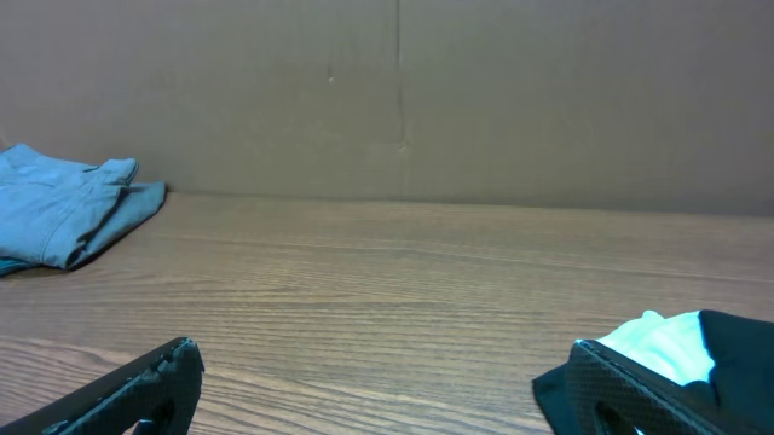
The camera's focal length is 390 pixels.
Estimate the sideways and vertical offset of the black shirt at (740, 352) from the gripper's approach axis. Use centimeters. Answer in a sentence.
Go 27.5 centimetres right and 15.0 centimetres down.

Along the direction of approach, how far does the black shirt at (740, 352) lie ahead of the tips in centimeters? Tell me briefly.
Looks like 16.0 centimetres.

